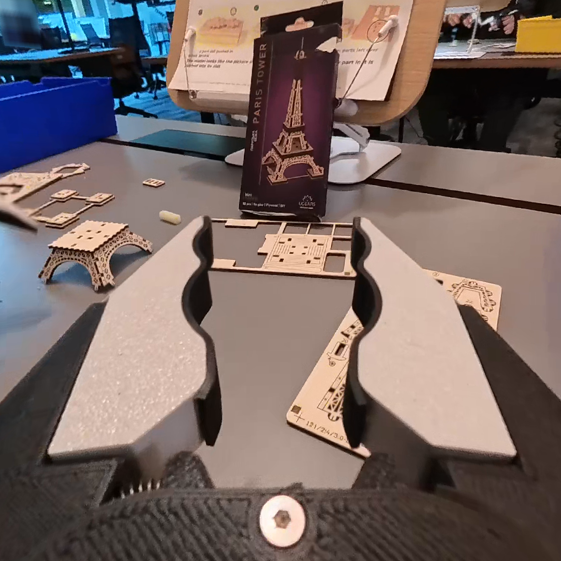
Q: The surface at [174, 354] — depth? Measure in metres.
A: I'd say 0.079 metres.
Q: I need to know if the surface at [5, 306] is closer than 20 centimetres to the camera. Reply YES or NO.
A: NO.
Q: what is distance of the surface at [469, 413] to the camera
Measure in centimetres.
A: I'd estimate 6.9 centimetres.
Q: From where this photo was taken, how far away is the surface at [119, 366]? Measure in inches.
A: Close to 3.0 inches.
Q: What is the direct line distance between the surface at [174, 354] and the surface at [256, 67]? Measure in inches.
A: Approximately 15.2 inches.
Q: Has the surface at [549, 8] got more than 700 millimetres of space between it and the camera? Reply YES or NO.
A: YES.
